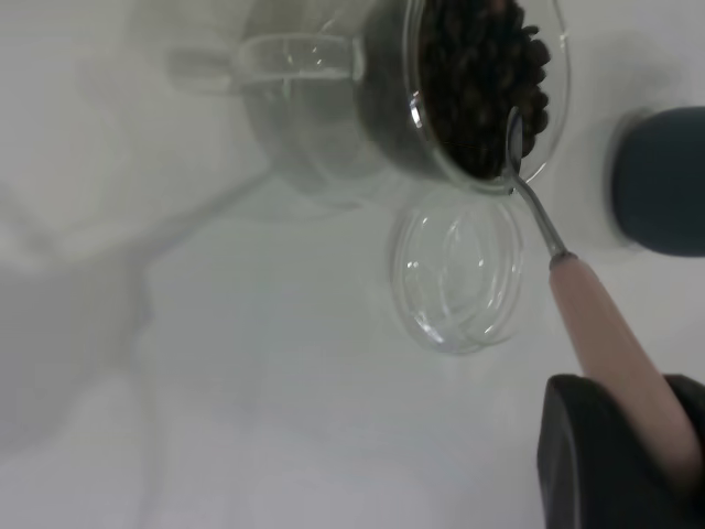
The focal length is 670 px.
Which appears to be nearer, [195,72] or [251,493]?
[195,72]

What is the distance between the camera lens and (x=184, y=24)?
0.823 ft

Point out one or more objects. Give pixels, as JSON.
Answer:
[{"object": "pink spoon", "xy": [600, 331]}]

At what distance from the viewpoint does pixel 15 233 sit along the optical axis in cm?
21.9

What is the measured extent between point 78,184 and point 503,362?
0.249 meters

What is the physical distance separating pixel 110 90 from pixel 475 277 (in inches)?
8.12

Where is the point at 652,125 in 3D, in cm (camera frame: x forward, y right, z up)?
(41.5, 17.8, 9.0)

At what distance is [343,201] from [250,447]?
114mm

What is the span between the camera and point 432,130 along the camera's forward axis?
218 millimetres

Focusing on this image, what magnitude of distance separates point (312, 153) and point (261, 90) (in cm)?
3.4

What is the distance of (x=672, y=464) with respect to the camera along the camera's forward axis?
94 millimetres

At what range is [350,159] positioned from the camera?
30.1 cm

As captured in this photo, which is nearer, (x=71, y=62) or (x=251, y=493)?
(x=71, y=62)

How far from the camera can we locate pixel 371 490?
32.8cm

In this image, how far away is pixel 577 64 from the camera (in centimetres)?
40.7

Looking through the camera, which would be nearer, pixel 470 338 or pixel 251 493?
pixel 251 493

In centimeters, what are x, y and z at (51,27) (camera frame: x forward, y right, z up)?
(22.2, -10.1, 8.0)

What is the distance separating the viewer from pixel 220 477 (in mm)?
274
